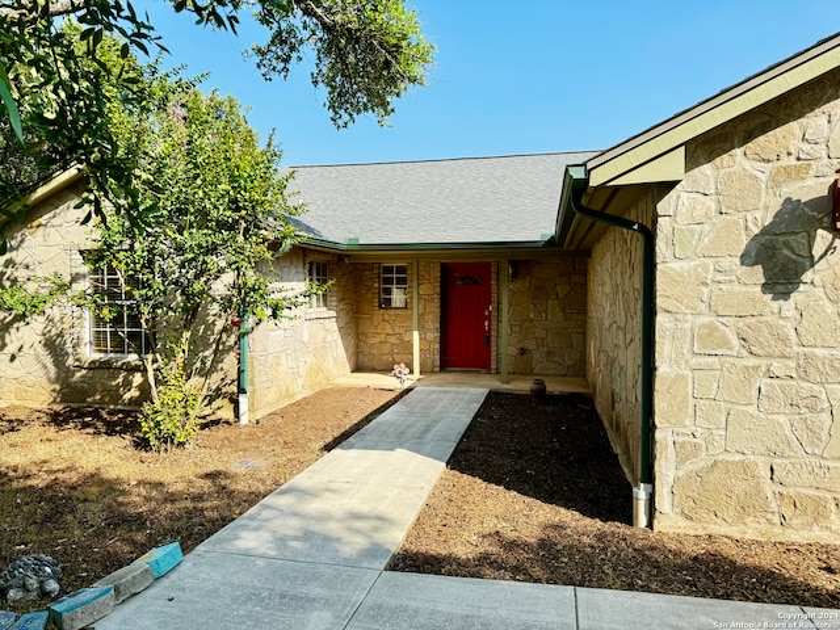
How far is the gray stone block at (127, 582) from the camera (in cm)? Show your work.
Opposite edges: (94, 586), (140, 561)
Physical size ≈ 30.2 cm
Apparent size = √((140 − 94)² + (586 − 561)²) = 52 px
Focal length ≈ 530 px
Distance = focal length × physical size / apparent size = 530 × 30.2 / 52 = 307.8 cm
